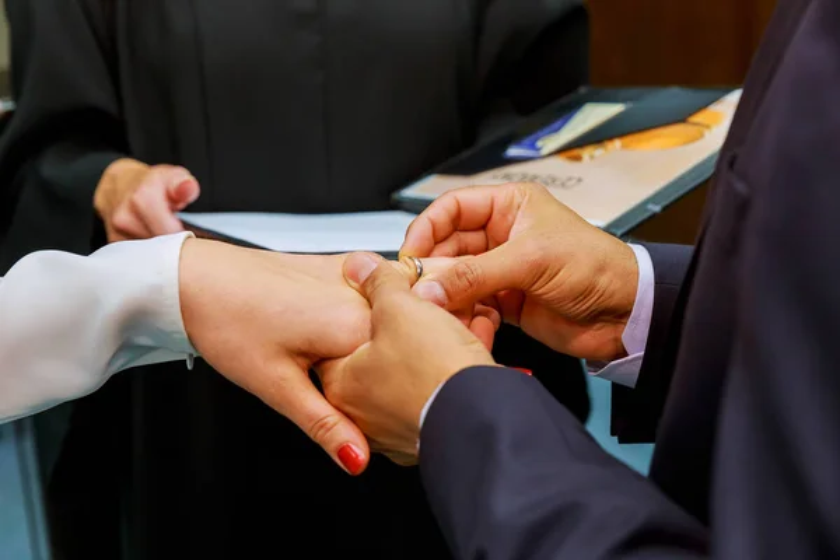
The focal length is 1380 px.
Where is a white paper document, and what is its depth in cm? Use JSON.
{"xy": [311, 231], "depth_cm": 97.9}
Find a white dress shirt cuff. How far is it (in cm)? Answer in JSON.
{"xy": [633, 326], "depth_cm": 93.3}
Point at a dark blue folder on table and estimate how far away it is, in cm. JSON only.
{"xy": [618, 126], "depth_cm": 104.5}
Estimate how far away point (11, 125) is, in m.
1.070
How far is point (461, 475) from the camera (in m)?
0.694
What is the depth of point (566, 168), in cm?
100.7
